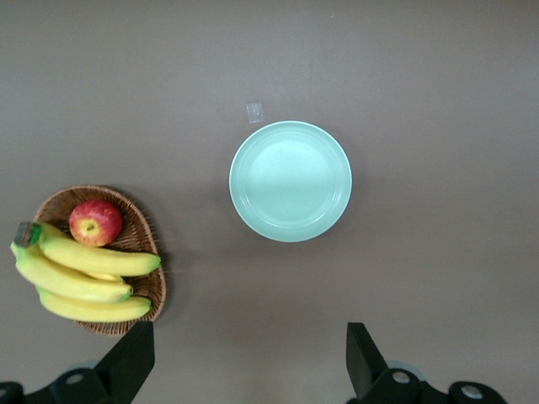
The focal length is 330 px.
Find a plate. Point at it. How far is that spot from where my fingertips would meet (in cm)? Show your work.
Where the fingertips would meet: pixel (251, 329), depth: about 16.4 cm
Plate: pixel (290, 172), depth: about 54.3 cm
Ahead = object depth - fingertip depth = 54.3 - 16.4 = 37.9 cm
Right of the fingertips: about 4.2 cm
Down from the fingertips: about -11.7 cm
Total distance = sqrt(ahead^2 + right^2 + down^2) = sqrt(37.9^2 + 4.2^2 + (-11.7)^2) = 39.9 cm
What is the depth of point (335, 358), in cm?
63.3
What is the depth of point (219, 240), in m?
0.58
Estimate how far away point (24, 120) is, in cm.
53.0
